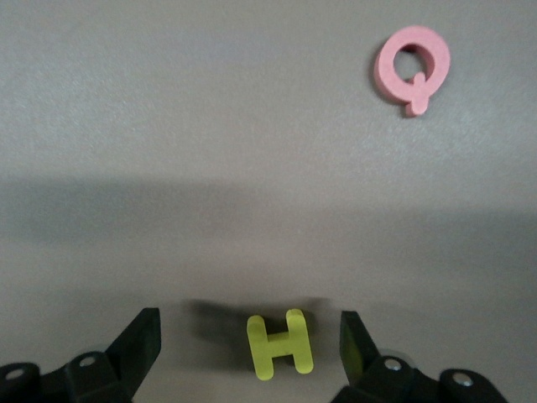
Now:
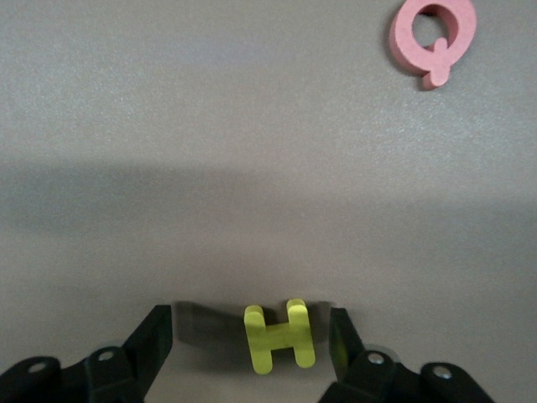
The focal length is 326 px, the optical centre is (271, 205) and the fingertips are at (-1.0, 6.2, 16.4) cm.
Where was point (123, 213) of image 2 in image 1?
[128, 226]
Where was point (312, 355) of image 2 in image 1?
[310, 362]
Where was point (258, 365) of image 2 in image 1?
[259, 372]
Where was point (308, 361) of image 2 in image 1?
[307, 367]
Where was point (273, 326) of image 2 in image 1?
[273, 335]
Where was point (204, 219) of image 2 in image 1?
[208, 236]
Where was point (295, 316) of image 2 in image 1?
[294, 326]
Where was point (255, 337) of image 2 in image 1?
[257, 346]
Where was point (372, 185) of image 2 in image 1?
[362, 203]
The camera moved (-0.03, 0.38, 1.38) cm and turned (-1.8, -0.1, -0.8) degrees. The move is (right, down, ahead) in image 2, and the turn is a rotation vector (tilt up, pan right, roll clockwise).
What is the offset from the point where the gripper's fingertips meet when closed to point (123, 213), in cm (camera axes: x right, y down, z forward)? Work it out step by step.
In image 1: (128, 226)
Lens distortion: small, but the shift is too small to rely on once the turn is undone
Estimated depth ~ 14.8 cm
Right of the camera = (x - centre x) * depth / focal length = (123 - 271) * 14.8 / 326 = -6.7 cm
Down from the camera = (y - centre y) * depth / focal length = (213 - 205) * 14.8 / 326 = 0.4 cm
Offset = (right, down, depth) - fingertips = (-6.7, 0.4, 14.8) - (-1.0, 6.2, 16.4) = (-5.7, -5.8, -1.6) cm
Would the fingertips close on that exact spot? no
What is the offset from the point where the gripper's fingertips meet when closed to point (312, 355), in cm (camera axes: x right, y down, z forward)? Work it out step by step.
In image 1: (310, 362)
Lens distortion: small
Corrected for the turn = (310, 362) rotated by (1.8, 0.1, 0.8) degrees = (308, 350)
Disparity in y = 350 - 355 = -5 px, too small to triangulate
Estimated depth ~ 15.0 cm
Right of the camera = (x - centre x) * depth / focal length = (312 - 271) * 15.0 / 326 = 1.9 cm
Down from the camera = (y - centre y) * depth / focal length = (355 - 205) * 15.0 / 326 = 6.9 cm
Offset = (right, down, depth) - fingertips = (1.9, 6.9, 15.0) - (-1.0, 6.2, 16.4) = (2.9, 0.7, -1.4) cm
Would the fingertips close on that exact spot? maybe
